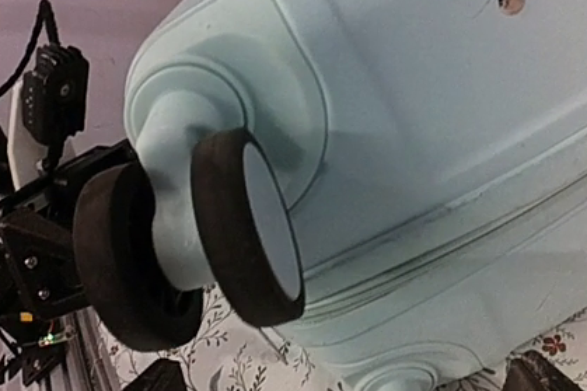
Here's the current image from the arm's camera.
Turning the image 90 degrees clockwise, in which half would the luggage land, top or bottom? Bottom.
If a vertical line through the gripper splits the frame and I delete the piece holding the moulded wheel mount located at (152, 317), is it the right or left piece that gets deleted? Left.
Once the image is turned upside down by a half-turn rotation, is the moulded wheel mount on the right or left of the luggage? Right.
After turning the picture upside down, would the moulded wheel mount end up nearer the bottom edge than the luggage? No.
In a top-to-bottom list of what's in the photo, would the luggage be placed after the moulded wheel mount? No.
